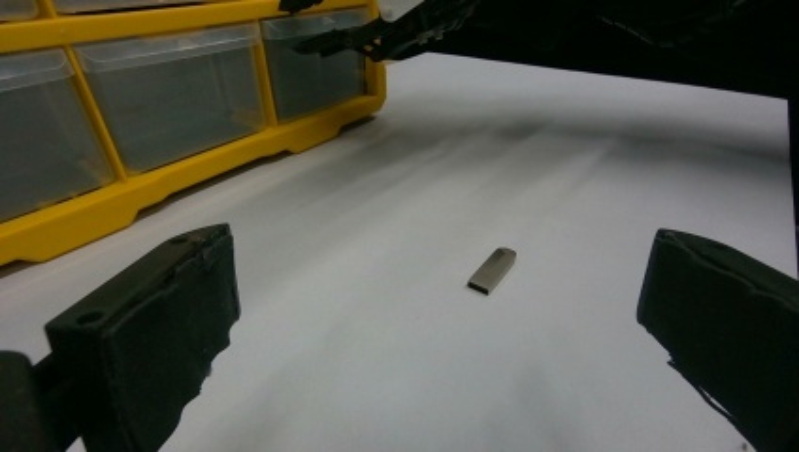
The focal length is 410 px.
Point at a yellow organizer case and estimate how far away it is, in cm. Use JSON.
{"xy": [123, 61], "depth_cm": 23.7}
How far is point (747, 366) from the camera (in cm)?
6.8
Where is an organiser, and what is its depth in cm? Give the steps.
Pixel: (53, 166)
Endpoints: (55, 49), (55, 202)
Apparent span = 202 − 49 = 153 px
Actual span ≈ 8.6 cm
Depth = focal length × actual span ÷ apparent span = 410 × 8.6 ÷ 153 = 23.0 cm
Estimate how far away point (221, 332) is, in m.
0.08
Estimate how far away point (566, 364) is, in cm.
17.2
